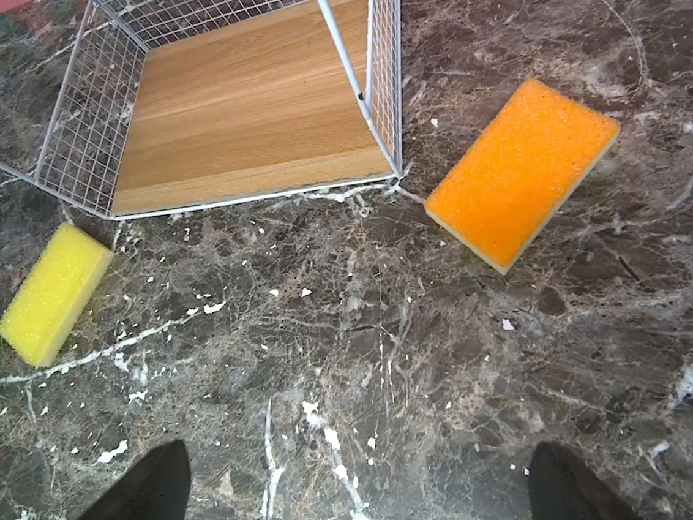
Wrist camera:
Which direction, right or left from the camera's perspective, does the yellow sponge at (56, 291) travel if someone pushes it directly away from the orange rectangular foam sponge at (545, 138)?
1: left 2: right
1

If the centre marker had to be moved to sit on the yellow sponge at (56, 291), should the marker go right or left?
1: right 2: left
2

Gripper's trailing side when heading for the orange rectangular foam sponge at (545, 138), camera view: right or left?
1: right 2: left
2

